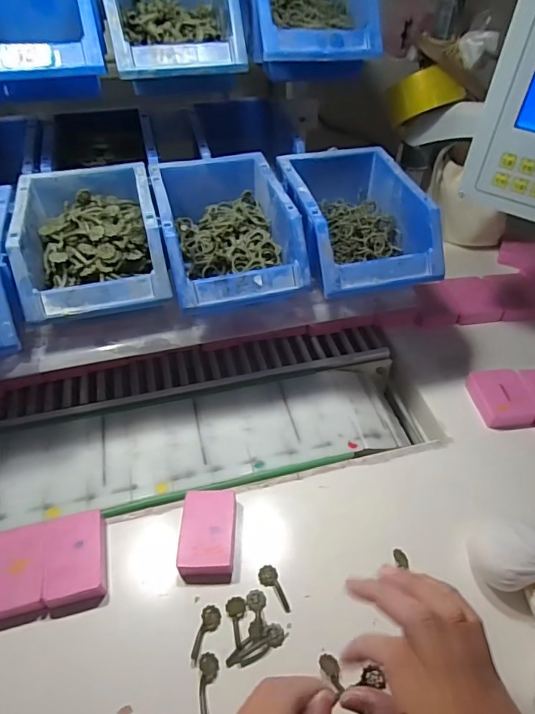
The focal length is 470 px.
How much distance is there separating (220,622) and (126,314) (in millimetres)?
280

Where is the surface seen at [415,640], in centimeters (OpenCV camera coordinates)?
(8.1, 15.4, 23.9)

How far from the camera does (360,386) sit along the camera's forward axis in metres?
0.527

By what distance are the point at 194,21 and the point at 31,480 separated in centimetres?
47.8

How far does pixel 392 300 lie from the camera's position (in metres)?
0.466

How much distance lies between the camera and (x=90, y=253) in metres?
0.436

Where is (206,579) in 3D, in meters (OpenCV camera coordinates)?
(-0.051, 0.185, 0.378)

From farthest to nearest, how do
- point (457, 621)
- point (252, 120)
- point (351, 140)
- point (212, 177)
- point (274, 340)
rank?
point (351, 140), point (252, 120), point (274, 340), point (212, 177), point (457, 621)

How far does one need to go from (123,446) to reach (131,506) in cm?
6.8

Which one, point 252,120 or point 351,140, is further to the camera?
point 351,140

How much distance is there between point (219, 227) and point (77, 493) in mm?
288

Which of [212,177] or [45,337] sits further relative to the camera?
[212,177]

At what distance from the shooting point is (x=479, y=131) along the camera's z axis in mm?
438

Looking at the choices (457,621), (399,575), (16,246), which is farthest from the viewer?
(16,246)

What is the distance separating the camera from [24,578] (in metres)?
0.364

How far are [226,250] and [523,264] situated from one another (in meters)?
0.471

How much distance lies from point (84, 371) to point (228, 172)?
27.4 centimetres

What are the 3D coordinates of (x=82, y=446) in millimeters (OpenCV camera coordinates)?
(-183, 89, 468)

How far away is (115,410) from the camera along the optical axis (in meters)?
0.506

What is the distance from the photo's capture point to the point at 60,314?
15.89 inches

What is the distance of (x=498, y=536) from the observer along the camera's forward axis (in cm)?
35.9

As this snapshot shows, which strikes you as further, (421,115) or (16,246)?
(421,115)

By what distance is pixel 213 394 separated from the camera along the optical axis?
0.514 meters
